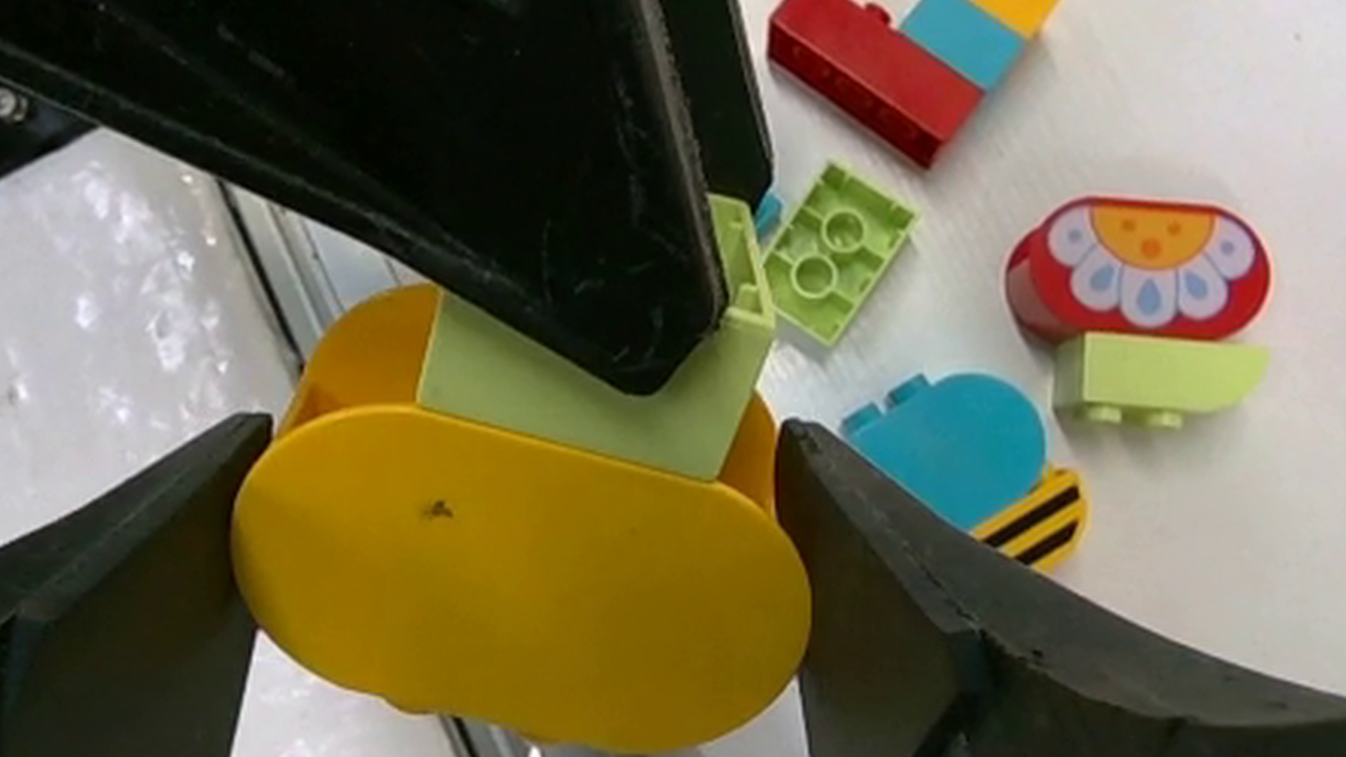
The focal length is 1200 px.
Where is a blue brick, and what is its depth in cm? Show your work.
Position in the image: (958, 31)
Opposite edges: (919, 5), (1006, 66)
Span in the image = √((1006 - 919)² + (66 - 5)²) = 106 px
True span ≈ 3.0 cm
Distance from the camera = focal length × true span / span in the image = 1200 × 3.0 / 106 = 34.0 cm
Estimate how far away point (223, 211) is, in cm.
39.2
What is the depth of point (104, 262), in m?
0.393
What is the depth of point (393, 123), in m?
0.100
